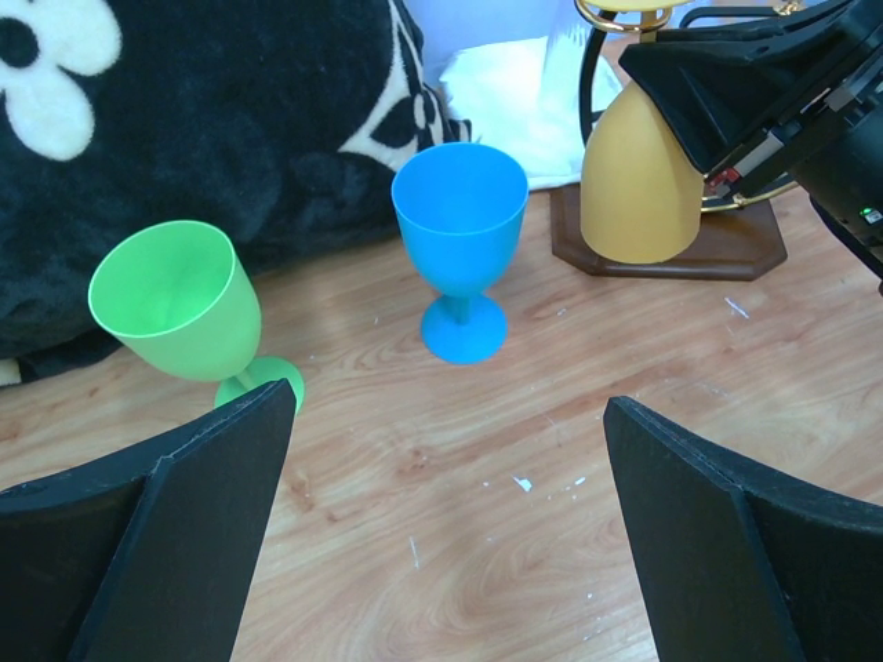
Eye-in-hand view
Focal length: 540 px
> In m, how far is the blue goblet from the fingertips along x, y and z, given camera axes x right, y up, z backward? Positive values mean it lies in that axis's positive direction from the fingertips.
(0.009, 0.118, -0.230)
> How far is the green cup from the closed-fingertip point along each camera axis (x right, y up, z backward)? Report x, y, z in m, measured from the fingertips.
(-0.185, 0.047, -0.211)
